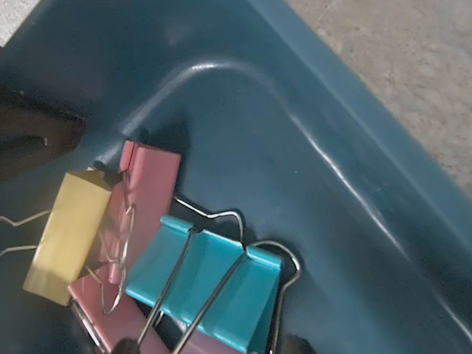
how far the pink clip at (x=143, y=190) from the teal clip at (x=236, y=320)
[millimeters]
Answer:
56 mm
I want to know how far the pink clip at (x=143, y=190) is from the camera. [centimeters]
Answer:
15.3 cm
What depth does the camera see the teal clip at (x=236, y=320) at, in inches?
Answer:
5.1 in
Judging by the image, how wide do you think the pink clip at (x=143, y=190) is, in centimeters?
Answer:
2.3 cm
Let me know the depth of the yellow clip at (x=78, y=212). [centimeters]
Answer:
16.1 cm
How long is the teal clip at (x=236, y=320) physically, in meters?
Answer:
0.052 m
